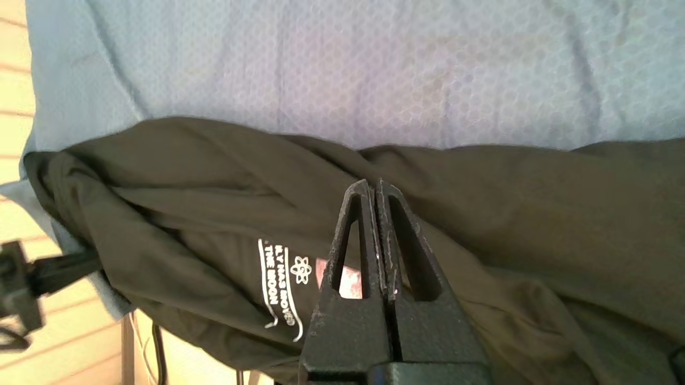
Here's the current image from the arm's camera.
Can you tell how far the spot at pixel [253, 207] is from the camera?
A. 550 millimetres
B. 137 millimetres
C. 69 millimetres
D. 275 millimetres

D.

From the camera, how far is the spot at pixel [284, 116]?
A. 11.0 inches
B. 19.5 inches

A.

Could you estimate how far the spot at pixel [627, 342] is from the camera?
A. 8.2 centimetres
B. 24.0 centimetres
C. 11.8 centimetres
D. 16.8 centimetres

D.

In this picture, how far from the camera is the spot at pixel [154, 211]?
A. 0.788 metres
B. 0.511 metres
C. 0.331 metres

C.

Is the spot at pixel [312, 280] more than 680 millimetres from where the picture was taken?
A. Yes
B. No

B.

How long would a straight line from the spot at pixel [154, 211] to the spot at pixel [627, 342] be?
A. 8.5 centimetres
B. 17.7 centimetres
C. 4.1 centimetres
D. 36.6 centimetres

D.

